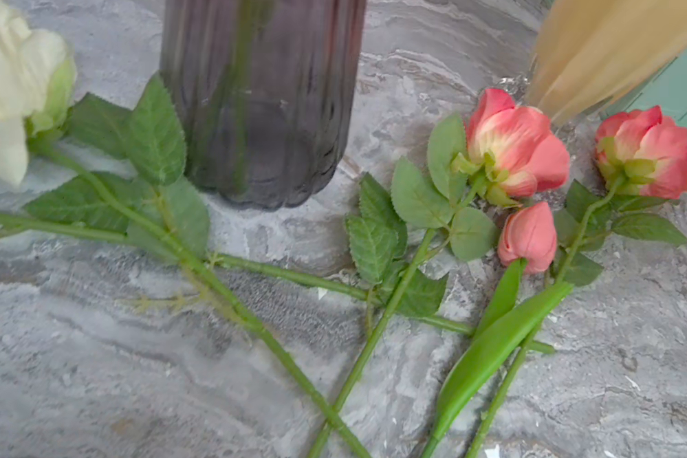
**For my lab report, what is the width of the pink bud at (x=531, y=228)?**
About 3.7 cm.

